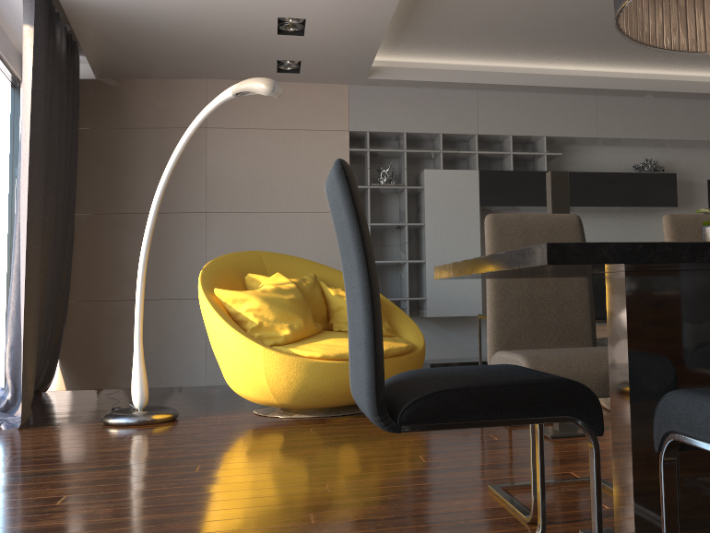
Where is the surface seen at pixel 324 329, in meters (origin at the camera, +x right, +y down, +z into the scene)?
(-0.19, 0.41, 5.36)

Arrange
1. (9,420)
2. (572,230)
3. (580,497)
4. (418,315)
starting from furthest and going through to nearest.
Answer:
(418,315), (9,420), (572,230), (580,497)

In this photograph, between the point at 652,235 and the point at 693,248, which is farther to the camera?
the point at 652,235

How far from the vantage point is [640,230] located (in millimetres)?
7583

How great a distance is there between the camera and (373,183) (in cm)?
695

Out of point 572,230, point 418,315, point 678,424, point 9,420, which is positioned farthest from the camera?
point 418,315

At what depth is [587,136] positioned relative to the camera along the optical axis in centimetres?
717

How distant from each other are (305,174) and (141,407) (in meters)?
2.67

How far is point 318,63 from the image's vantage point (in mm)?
6355

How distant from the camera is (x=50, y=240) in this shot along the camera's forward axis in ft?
18.9

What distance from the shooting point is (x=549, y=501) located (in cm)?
260

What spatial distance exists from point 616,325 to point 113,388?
218 inches

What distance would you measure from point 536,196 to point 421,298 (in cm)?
138

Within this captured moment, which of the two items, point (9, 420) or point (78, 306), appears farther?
point (78, 306)

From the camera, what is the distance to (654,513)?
6.12 ft

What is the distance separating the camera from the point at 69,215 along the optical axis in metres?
6.55

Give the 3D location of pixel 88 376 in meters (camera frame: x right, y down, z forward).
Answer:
(-2.07, 0.86, 6.84)

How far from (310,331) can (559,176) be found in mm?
1827

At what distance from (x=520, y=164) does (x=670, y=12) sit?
17.9ft

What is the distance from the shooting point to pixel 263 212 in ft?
23.8

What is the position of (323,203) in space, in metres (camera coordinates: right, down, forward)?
(-0.26, -0.53, 6.92)

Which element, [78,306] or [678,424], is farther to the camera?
[78,306]

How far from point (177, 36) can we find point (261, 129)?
1.28 metres
